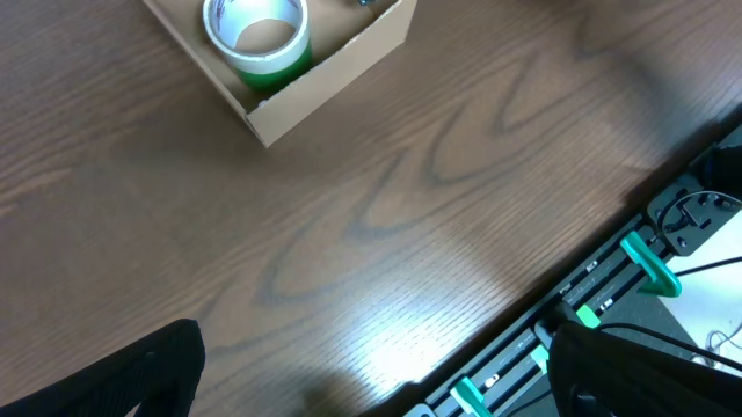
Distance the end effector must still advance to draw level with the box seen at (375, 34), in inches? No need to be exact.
12 in along the approach axis.

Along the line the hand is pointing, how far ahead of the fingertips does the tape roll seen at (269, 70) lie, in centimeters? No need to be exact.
29 cm along the approach axis.

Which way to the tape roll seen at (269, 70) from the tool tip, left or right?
I'd say left.

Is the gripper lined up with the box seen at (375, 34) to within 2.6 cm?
no

